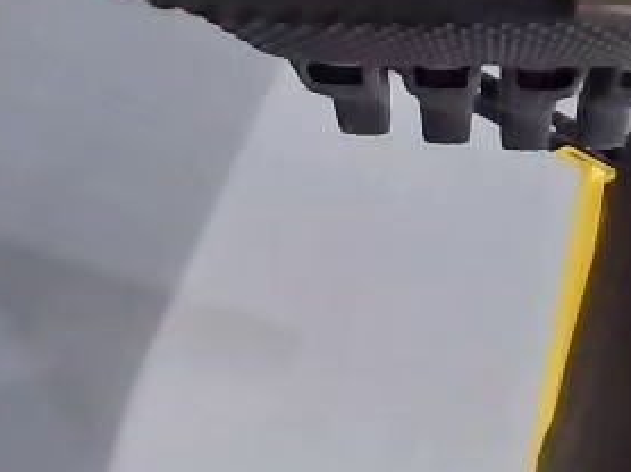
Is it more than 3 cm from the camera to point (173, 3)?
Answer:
Yep
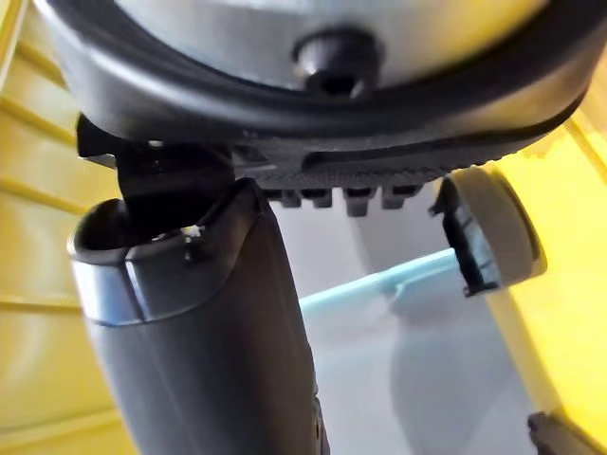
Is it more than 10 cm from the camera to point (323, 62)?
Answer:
Nope
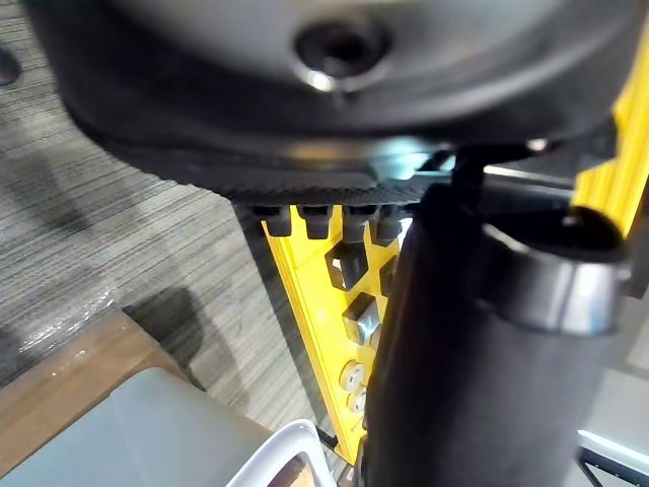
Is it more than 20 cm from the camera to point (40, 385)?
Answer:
Yep
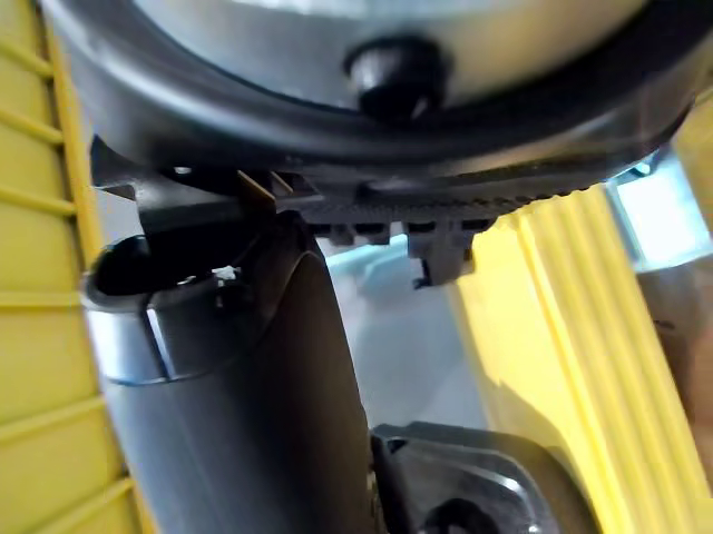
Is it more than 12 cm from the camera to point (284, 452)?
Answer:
Nope
